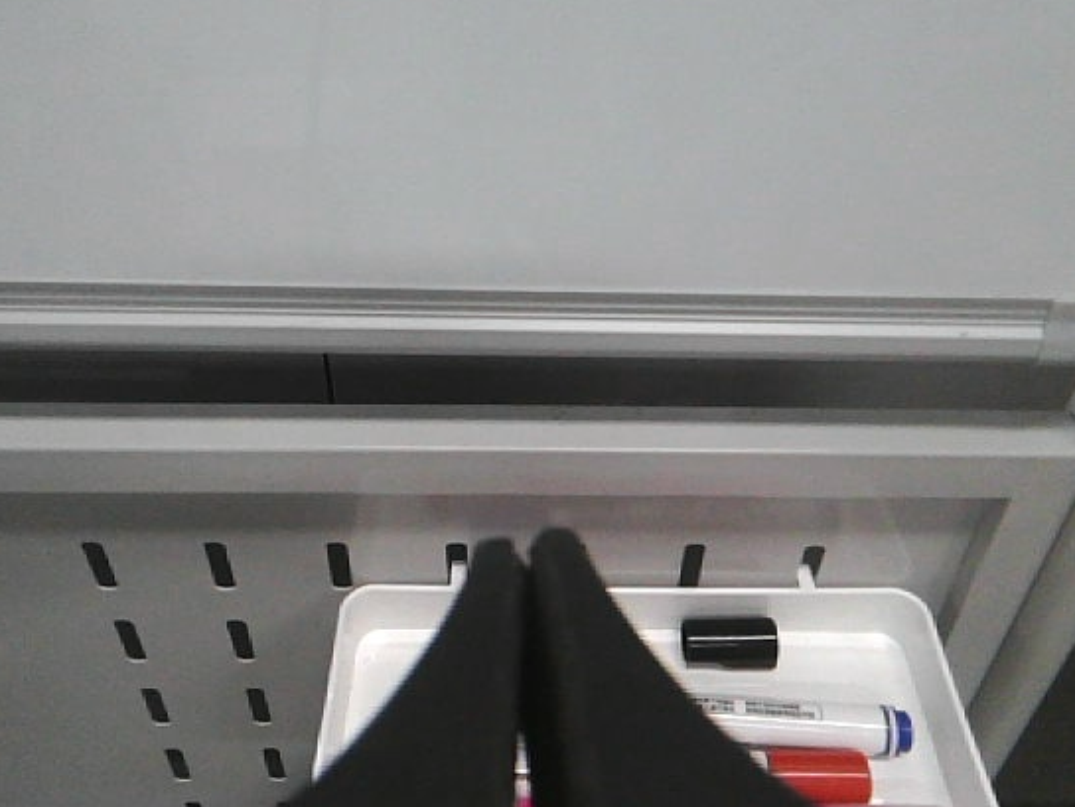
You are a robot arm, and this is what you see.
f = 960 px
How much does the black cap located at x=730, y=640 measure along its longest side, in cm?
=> Estimated 3.3 cm.
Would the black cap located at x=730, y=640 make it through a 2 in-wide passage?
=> yes
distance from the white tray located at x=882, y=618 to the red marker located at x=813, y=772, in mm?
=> Estimated: 62 mm.
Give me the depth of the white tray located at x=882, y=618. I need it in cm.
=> About 34.3 cm.
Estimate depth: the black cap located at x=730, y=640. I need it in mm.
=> It's roughly 339 mm from the lens.
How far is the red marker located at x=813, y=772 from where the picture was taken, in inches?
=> 12.1 in or so.
